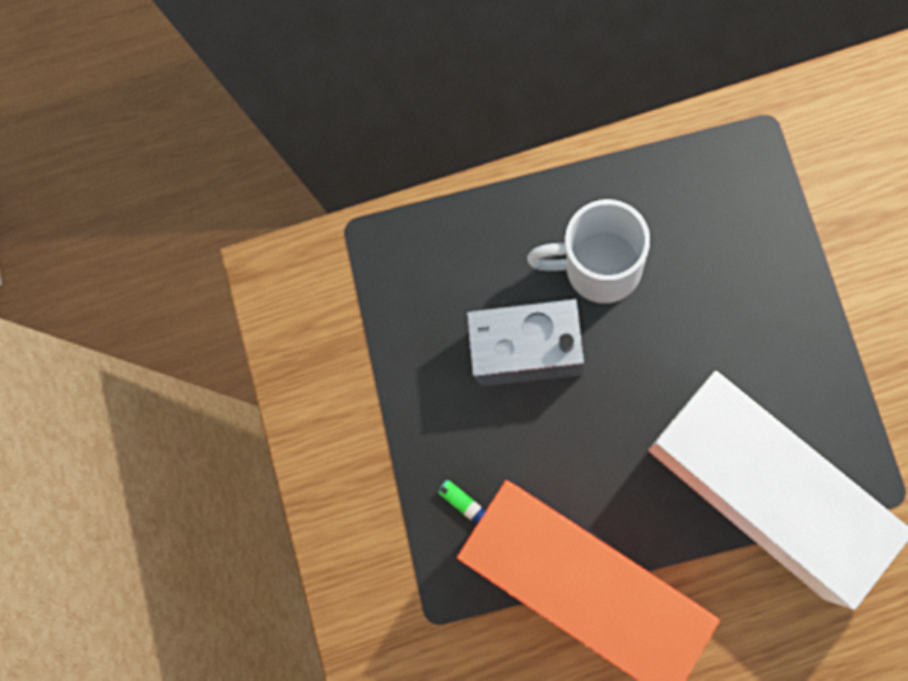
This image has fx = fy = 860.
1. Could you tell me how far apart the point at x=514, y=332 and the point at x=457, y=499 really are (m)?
0.16
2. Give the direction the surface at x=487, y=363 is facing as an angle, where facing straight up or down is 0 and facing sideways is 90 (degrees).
0
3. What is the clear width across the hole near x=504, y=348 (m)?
0.02
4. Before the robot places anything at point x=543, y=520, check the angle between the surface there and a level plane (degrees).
0
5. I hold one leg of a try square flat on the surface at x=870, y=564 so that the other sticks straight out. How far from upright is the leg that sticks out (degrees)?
0
